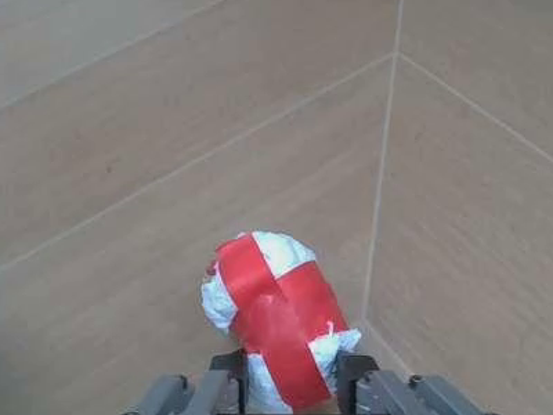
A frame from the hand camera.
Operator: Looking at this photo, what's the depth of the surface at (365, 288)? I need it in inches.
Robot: 10.4
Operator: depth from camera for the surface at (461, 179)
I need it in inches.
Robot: 11.8
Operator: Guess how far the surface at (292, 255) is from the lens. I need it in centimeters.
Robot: 19.7
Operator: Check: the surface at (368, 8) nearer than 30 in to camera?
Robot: yes
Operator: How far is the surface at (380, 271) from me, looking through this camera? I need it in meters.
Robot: 0.268
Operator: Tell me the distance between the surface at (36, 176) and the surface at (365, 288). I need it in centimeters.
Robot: 21.2
